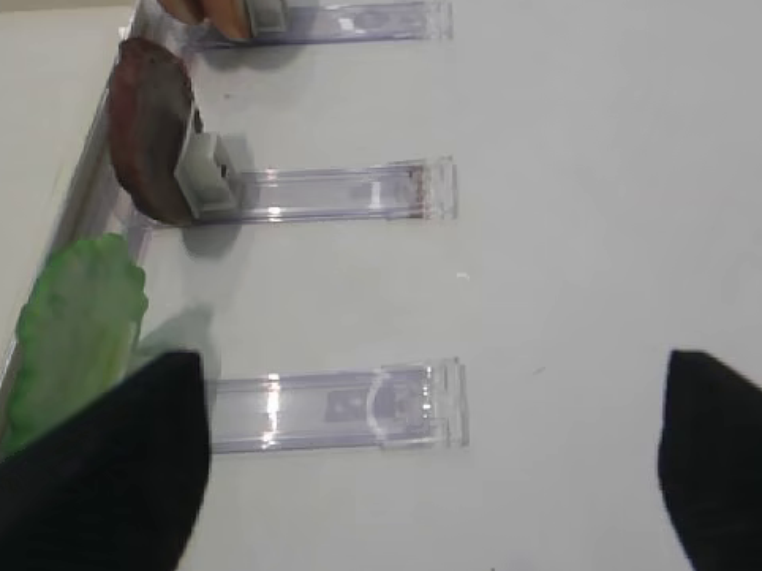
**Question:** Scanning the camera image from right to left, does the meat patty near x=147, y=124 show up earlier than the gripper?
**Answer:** no

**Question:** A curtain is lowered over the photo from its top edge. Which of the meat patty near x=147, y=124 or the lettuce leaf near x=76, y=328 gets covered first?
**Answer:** the meat patty

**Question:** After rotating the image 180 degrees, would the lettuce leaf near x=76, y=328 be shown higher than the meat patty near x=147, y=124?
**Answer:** yes

